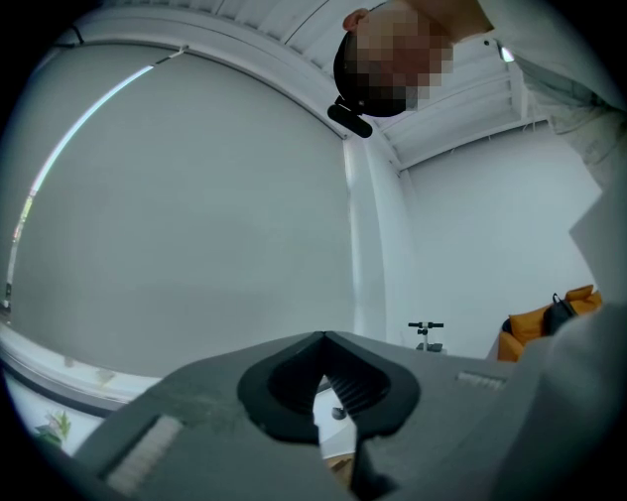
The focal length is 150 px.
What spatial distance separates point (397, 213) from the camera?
4.074 feet

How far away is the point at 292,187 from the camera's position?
76.0 cm

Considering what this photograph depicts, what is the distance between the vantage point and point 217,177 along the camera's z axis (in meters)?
0.514

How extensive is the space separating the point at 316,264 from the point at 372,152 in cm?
122.3

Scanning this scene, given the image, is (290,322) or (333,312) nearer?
(290,322)

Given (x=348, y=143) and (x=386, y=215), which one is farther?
(x=348, y=143)

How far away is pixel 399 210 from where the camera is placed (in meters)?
1.326

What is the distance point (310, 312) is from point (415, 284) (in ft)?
3.775

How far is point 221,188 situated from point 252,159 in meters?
0.236

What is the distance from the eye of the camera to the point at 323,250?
814 millimetres

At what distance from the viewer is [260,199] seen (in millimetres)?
626

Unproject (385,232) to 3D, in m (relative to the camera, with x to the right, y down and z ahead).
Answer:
(0.482, -0.122, 0.940)

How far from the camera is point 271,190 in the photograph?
0.671 metres

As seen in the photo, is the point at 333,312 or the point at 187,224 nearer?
the point at 187,224

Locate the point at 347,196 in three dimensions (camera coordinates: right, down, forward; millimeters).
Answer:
(264, -418, 1109)

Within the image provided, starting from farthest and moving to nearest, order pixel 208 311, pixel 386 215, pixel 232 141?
pixel 386 215 → pixel 232 141 → pixel 208 311

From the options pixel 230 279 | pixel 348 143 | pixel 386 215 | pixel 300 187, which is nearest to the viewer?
pixel 230 279

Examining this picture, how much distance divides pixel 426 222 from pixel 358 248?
3.713ft

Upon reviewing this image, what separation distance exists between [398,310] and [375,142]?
1.710 metres

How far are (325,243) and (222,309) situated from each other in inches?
23.35

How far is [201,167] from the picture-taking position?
47.4 centimetres

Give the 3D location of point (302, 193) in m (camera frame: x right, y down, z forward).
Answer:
(-0.064, -0.314, 0.798)

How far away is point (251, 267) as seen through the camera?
54.4cm
